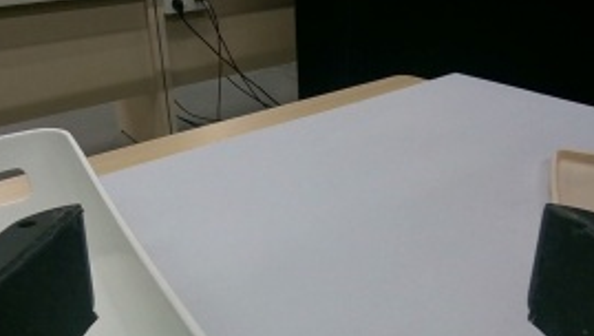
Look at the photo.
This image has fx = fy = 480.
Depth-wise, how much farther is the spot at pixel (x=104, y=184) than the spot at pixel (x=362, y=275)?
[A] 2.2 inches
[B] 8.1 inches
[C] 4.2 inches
[C] 4.2 inches
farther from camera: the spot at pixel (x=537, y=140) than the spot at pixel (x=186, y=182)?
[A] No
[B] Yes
[B] Yes
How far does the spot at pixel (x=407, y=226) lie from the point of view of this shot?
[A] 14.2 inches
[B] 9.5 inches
[A] 14.2 inches
